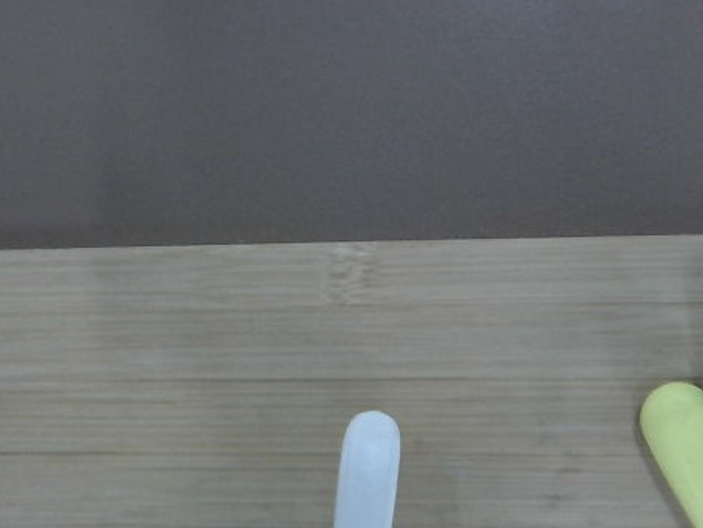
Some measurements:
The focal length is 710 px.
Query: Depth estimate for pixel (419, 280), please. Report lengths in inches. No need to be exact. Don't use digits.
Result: Nine inches.
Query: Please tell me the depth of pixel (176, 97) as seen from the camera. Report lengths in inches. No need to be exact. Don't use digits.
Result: Ten inches.
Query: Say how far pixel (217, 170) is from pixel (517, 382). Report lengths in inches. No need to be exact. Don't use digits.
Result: Five inches.
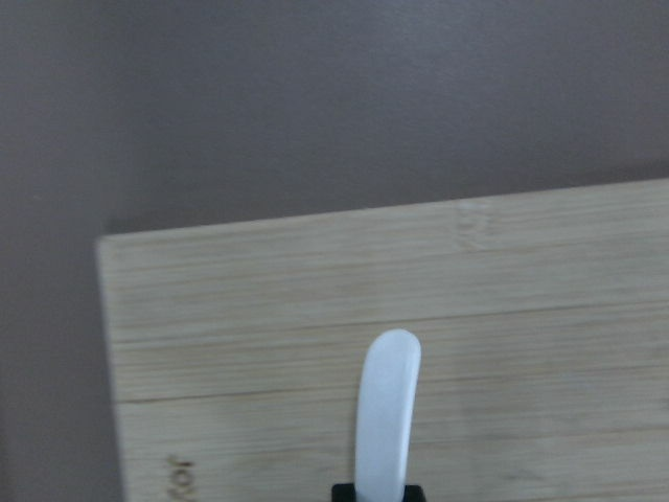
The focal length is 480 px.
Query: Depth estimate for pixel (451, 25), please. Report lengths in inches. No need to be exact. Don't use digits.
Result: Eight inches.
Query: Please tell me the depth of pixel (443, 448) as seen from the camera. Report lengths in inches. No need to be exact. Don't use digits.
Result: Seven inches.
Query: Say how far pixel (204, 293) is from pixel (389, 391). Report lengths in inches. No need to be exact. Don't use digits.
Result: Three inches.
